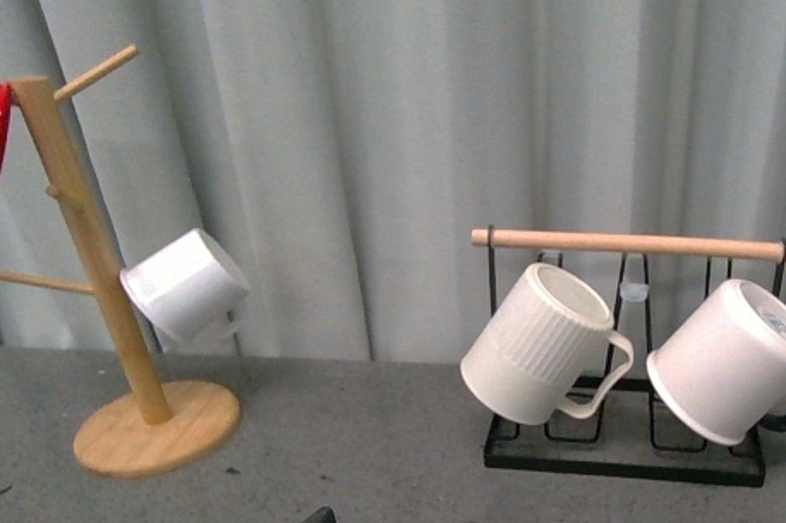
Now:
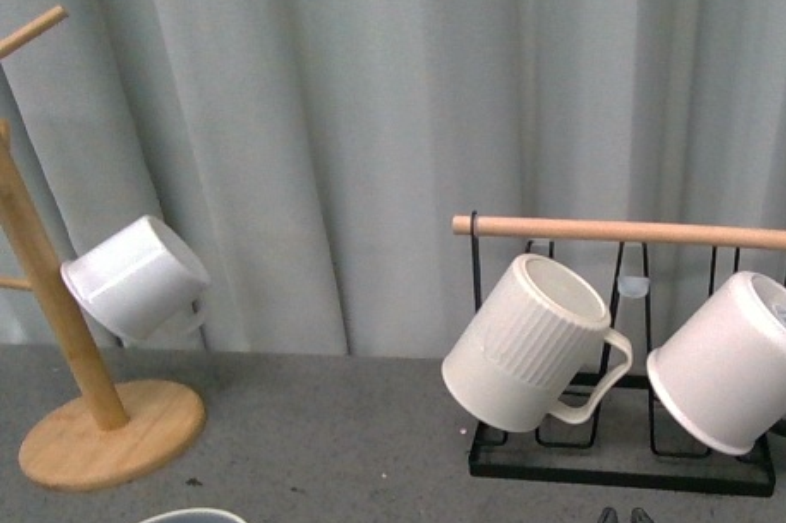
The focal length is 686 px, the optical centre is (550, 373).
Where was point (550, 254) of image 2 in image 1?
[559, 264]
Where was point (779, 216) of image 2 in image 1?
[771, 230]
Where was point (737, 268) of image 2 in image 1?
[729, 276]
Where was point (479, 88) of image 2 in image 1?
[496, 115]
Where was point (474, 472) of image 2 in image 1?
[488, 464]
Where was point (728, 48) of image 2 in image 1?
[722, 80]
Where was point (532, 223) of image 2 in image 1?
[543, 236]
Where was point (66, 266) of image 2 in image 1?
[124, 273]
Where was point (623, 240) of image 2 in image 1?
[626, 252]
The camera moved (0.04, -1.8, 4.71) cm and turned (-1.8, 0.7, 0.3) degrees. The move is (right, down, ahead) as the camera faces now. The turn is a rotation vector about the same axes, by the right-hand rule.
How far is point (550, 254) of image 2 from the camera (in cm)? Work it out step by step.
In image 1: (559, 264)
Lens distortion: small
Without the rotation = (559, 264) rotated by (1.8, -0.7, -0.3) degrees = (550, 242)
Disparity in y = 242 − 254 = -12 px
Pixels from centre = 242 − 373 = -131 px
Depth = (focal length × move down − pixels from centre × move ahead) / disparity = (686 × (-1.8) − (-131) × 4.71) / (-12) = (-1234.8 − (-617.01)) / (-12) = -617.79 / (-12) = 51.5 cm
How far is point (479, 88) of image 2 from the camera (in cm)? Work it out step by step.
In image 1: (496, 115)
Lens distortion: small
Without the rotation = (496, 115) rotated by (1.8, -0.7, -0.3) degrees = (485, 90)
Disparity in x = 485 − 479 = 6 px, too small to triangulate
Depth ≈ 52.2 cm
